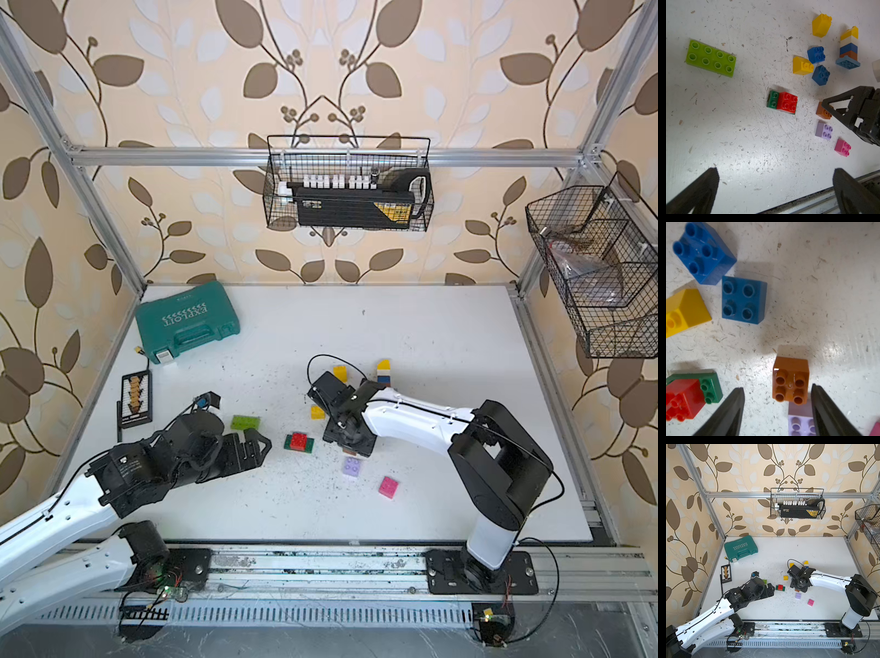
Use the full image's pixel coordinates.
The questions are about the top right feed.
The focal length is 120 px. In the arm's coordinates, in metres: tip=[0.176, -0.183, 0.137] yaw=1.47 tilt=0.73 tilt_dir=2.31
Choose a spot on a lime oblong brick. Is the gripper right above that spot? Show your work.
Lime oblong brick: pixel (711, 58)
Spot straight below the gripper: (738, 142)
Error right in the picture ~ -0.044 m
Error up in the picture ~ 0.121 m
Picture right, in the arm's axes = (cos(yaw), sin(yaw)) = (cos(1.47), sin(1.47)) = (0.101, 0.995)
Picture up, in the arm's axes = (-sin(yaw), cos(yaw)) = (-0.995, 0.101)
Move = error right * picture right + error up * picture up = -0.044 * (0.101, 0.995) + 0.121 * (-0.995, 0.101) = (-0.125, -0.032) m
New position = tip + move = (0.176, -0.183) + (-0.125, -0.032) = (0.051, -0.215) m
Distance to move = sqrt((-0.125)**2 + (-0.032)**2) = 0.129 m
Lined up (within 0.02 m)? 0.129 >= 0.02, so no
